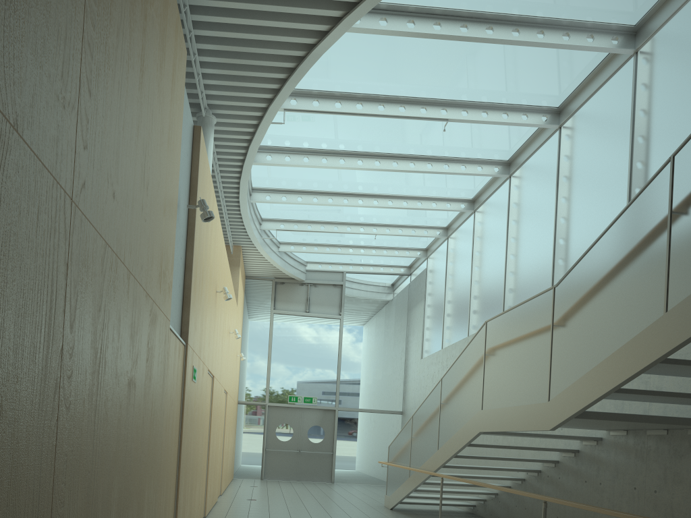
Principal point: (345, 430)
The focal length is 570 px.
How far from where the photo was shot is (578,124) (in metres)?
7.78

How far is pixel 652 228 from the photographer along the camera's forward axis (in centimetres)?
371

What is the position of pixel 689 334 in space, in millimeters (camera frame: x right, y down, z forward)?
(1981, -550, 3296)

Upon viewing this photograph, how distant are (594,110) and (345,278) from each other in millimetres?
9573

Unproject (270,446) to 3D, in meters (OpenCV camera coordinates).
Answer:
(-2.12, 0.44, 16.15)

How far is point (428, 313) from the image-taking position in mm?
14657

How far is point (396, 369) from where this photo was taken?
16637 mm

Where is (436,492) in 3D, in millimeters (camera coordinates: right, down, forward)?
(1500, 1017, 9476)

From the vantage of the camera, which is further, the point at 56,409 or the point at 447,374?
the point at 447,374

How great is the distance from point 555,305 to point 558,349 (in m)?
0.40

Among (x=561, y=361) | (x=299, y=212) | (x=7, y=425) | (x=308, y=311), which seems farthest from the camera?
(x=308, y=311)

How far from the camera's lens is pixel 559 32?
21.2 ft

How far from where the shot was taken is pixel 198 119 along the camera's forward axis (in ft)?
23.6

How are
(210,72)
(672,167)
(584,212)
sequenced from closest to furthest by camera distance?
(672,167) → (210,72) → (584,212)

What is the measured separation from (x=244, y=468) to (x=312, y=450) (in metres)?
1.97

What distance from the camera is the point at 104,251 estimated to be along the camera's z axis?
8.34 feet

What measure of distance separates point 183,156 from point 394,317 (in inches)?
475

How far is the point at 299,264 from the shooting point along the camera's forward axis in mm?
15893

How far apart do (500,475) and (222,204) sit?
21.9 ft

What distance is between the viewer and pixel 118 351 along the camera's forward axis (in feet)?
9.46

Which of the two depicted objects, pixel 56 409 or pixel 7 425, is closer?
pixel 7 425

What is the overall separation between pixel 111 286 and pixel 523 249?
8018mm

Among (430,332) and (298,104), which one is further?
(430,332)
